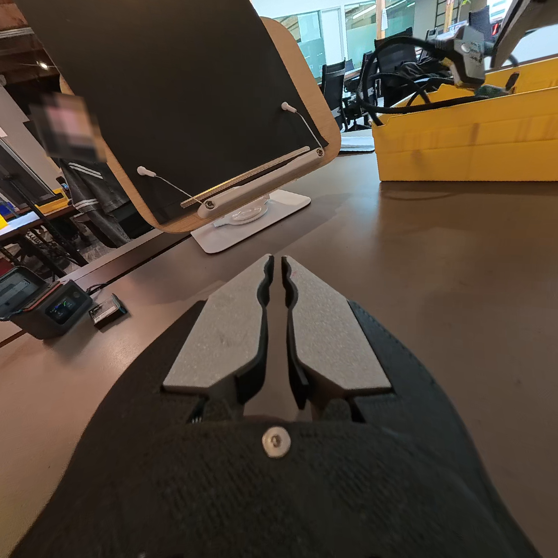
the spot at pixel (451,14) or the spot at pixel (529,447) farther away = spot at pixel (451,14)
the spot at pixel (537,161)–the spot at pixel (35,298) distance (mm) = 679
the spot at pixel (386,116) distance from lens (mm) = 383
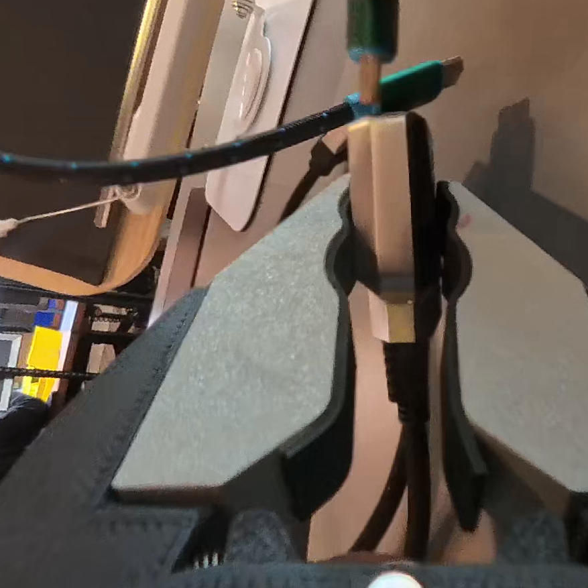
the spot at pixel (145,133) or the spot at pixel (466,149) farther away = spot at pixel (145,133)
the spot at pixel (466,149)–the spot at pixel (145,133) distance (mm) = 196
the spot at pixel (112,156) distance from lens (mm) = 343
